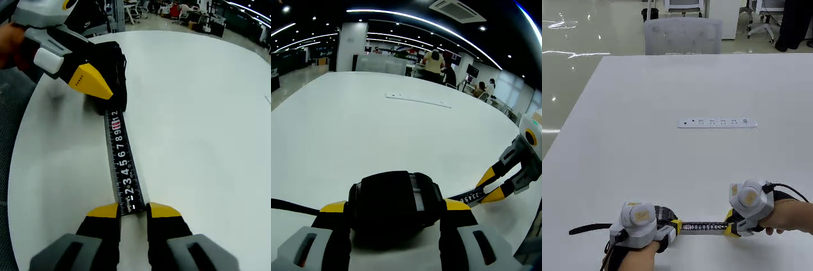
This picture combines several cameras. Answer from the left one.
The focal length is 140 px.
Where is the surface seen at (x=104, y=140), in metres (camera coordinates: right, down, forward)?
(-0.039, 0.005, 0.165)

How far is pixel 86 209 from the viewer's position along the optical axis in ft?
0.397

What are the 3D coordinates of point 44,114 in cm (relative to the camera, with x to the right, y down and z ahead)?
(-16.0, -3.8, 19.6)

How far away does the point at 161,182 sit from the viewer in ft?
0.448

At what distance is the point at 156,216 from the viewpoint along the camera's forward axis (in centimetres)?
8.1

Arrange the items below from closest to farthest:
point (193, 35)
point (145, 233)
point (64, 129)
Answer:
point (145, 233) → point (64, 129) → point (193, 35)

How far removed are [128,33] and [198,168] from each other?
0.520 meters

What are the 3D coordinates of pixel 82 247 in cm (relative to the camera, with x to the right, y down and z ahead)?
(-2.6, 5.5, 4.6)

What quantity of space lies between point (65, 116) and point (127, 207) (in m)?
0.161

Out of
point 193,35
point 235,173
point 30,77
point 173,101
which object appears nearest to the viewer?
point 235,173

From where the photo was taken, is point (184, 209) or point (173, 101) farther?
point (173, 101)

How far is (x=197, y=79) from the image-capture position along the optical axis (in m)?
0.237

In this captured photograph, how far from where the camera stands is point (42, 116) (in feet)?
0.635

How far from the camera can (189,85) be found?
0.224 metres

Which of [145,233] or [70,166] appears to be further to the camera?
[70,166]

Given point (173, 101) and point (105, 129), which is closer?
point (105, 129)

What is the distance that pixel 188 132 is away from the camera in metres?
0.169

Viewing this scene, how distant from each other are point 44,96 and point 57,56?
0.522ft

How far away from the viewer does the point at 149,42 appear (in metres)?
0.346

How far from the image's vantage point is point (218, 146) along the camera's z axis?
15.7 cm

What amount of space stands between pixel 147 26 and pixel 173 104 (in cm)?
395.1

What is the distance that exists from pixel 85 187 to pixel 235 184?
0.595 feet

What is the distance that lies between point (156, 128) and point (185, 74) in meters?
0.155
